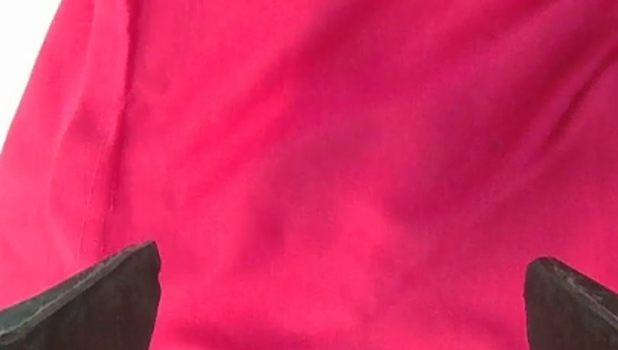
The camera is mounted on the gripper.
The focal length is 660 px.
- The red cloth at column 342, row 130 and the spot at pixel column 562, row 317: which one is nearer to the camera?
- The spot at pixel column 562, row 317.
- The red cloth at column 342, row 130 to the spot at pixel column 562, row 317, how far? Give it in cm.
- 10.8 cm.
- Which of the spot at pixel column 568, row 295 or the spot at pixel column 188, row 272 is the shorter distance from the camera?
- The spot at pixel column 568, row 295.
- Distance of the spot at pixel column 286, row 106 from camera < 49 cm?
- Yep.
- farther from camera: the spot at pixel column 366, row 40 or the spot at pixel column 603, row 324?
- The spot at pixel column 366, row 40.
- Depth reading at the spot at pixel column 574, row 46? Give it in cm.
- 19.0 cm.
